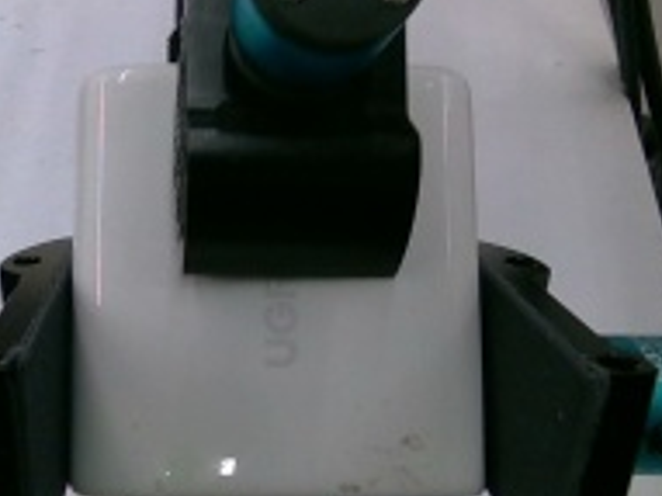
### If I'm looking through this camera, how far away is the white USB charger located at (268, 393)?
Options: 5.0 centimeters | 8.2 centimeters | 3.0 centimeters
8.2 centimeters

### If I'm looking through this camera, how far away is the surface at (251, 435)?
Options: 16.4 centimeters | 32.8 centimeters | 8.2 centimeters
8.2 centimeters

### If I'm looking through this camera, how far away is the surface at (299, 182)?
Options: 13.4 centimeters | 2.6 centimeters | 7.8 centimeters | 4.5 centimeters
7.8 centimeters

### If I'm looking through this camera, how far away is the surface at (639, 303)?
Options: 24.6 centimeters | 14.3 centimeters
24.6 centimeters

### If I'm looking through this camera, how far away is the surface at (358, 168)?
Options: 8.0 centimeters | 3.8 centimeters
8.0 centimeters

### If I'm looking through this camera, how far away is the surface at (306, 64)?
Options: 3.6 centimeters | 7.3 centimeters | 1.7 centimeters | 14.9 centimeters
7.3 centimeters

